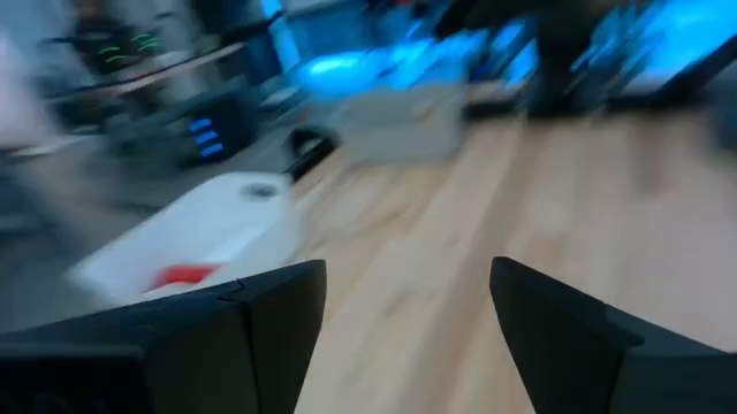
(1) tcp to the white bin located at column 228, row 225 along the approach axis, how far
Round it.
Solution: 37 cm
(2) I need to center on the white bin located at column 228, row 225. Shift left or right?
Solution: left
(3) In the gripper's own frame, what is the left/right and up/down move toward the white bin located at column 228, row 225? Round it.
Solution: left 20 cm, down 13 cm
